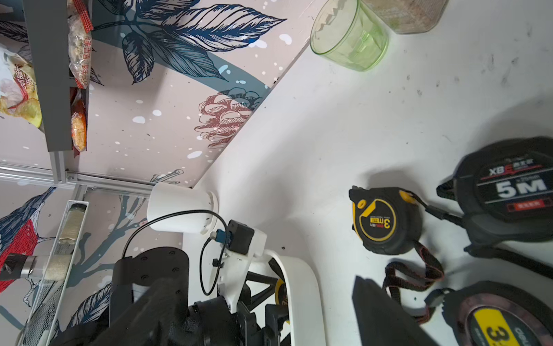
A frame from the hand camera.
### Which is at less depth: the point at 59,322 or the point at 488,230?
point at 488,230

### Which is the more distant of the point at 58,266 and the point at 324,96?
point at 58,266

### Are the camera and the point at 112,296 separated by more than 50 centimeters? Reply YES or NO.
NO

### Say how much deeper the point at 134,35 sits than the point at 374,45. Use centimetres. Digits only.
15.2

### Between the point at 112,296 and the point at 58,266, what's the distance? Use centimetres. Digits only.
62.2

